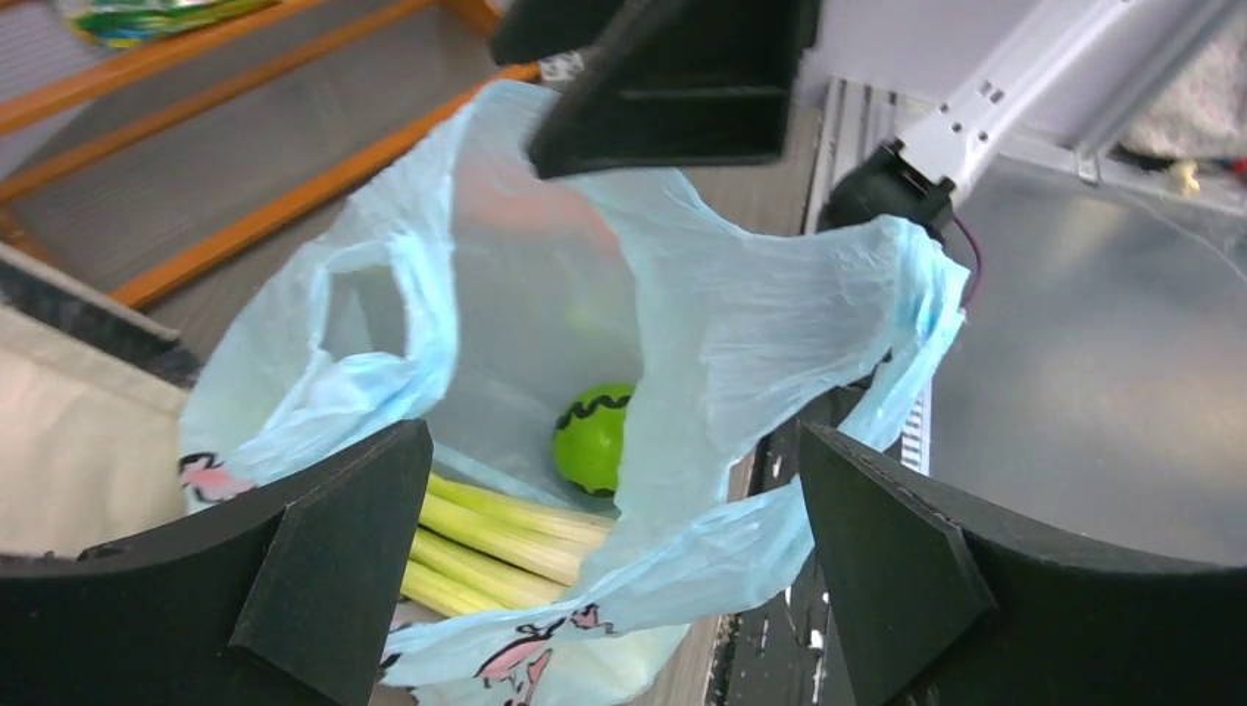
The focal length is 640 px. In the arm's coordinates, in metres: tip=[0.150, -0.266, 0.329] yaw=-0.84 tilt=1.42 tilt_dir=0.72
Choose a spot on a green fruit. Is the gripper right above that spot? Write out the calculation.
Green fruit: pixel (596, 436)
Spot straight below the gripper: (585, 631)
Gap right in the picture ≈ 0.003 m
Gap up in the picture ≈ 0.109 m
Picture right, in the arm's axes = (cos(yaw), sin(yaw)) = (cos(-0.84), sin(-0.84)) = (0.667, -0.745)
Picture up, in the arm's axes = (-sin(yaw), cos(yaw)) = (0.745, 0.667)
Move = gap right * picture right + gap up * picture up = 0.003 * (0.667, -0.745) + 0.109 * (0.745, 0.667) = (0.083, 0.070) m
Goal = tip + move = (0.150, -0.266) + (0.083, 0.070) = (0.233, -0.196) m
Distance to move = sqrt(0.083^2 + 0.070^2) = 0.109 m
Lined up (within 0.02 m)? 0.109 >= 0.02, so no
